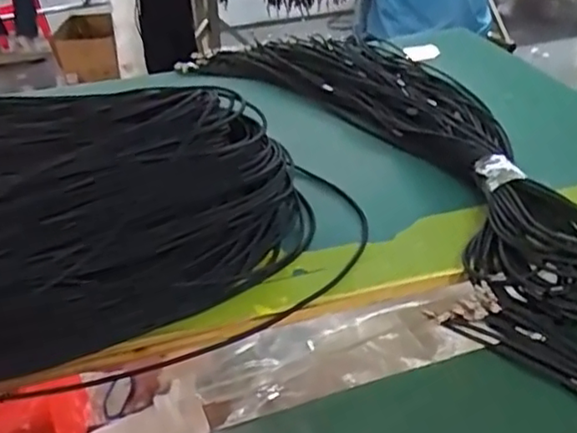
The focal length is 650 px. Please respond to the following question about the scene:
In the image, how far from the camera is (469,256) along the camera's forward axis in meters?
0.59

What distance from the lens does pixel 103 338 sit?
513mm

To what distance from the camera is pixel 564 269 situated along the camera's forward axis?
55.1cm

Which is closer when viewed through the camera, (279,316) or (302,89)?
(279,316)

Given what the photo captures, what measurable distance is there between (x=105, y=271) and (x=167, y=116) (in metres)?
0.15

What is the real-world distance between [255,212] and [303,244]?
5.7cm

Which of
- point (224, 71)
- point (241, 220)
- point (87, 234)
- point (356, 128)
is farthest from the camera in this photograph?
point (224, 71)

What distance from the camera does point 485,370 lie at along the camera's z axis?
0.48m

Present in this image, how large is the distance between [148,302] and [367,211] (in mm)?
285

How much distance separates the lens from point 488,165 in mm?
656

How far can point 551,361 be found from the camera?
49.5 cm

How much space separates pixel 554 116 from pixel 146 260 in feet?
1.87

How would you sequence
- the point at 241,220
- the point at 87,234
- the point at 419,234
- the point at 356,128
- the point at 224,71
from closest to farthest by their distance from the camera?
the point at 87,234
the point at 241,220
the point at 419,234
the point at 356,128
the point at 224,71

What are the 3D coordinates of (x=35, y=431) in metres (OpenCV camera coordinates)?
(-0.319, 0.271, 0.829)

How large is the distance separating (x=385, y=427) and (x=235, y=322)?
0.488 feet

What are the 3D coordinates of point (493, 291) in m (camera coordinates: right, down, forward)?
(0.172, 0.062, 0.541)

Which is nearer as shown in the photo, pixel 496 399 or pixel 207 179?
pixel 496 399

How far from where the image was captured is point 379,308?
62.6 centimetres

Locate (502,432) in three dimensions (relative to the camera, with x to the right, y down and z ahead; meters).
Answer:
(0.148, 0.149, 0.447)

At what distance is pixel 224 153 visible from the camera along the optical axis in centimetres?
58.3

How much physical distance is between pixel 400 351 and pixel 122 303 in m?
0.28

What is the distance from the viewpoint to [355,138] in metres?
0.81

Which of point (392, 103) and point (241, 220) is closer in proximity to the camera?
point (241, 220)
